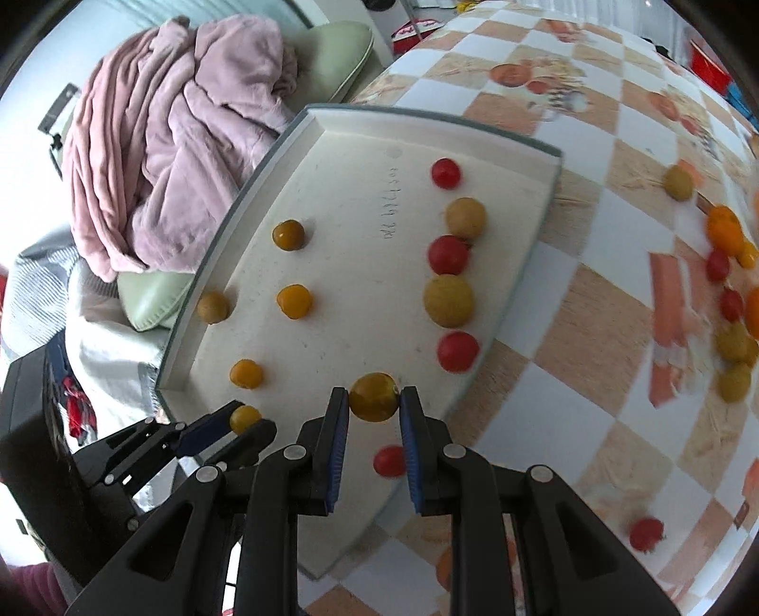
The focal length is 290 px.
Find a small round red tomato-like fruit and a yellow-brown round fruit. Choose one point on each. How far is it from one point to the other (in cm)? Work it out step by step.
Small round red tomato-like fruit: at (457, 349), depth ≈ 13.6 cm
Yellow-brown round fruit: at (449, 300), depth ≈ 13.8 cm
Offset in the image plane ≈ 2.4 cm
Depth offset = 13.8 − 13.6 = 0.2 cm
Total distance = √(offset in the image plane² + depth offset²) = √(2.4² + 0.2²) = 2.4 cm
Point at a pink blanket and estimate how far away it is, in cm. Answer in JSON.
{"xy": [178, 114], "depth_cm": 33.9}
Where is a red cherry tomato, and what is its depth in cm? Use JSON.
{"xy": [446, 174], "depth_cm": 15.6}
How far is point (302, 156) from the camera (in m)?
0.23
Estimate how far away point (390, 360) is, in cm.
16.3
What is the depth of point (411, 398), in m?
0.11
